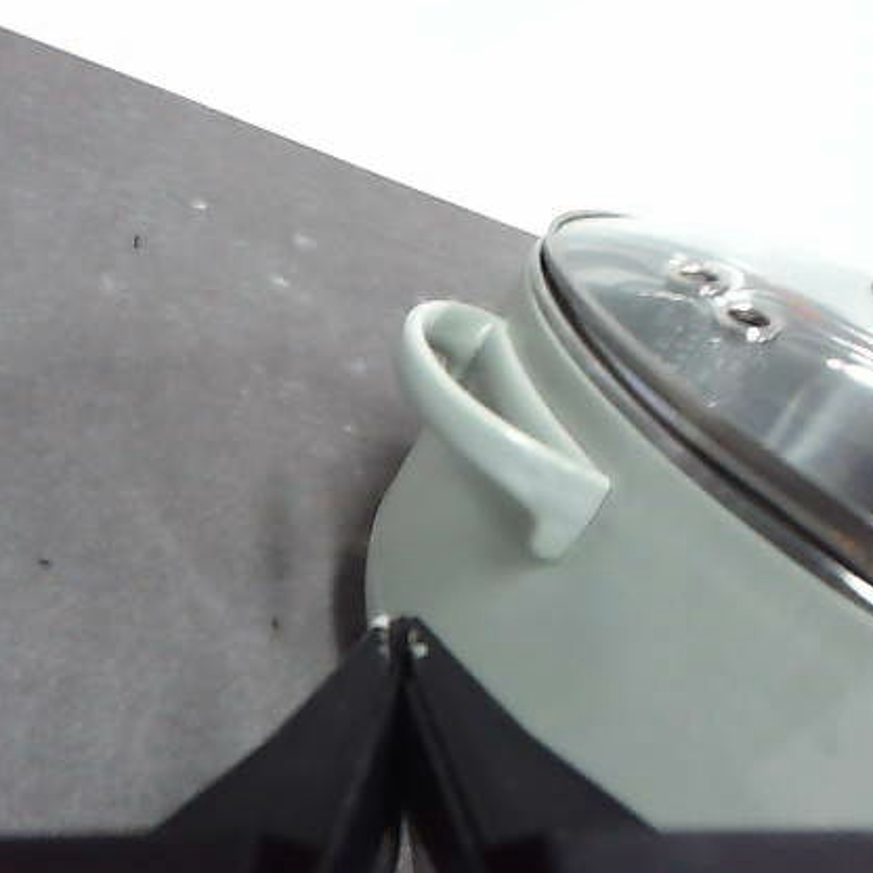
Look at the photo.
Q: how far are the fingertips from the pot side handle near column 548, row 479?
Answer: It's 0.079 m.
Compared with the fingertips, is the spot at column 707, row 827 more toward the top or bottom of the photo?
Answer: The spot at column 707, row 827 is closer to the bottom edge than the fingertips.
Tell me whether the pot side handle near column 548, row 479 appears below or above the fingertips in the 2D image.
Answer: In the 2D image, the pot side handle near column 548, row 479 is above the fingertips.
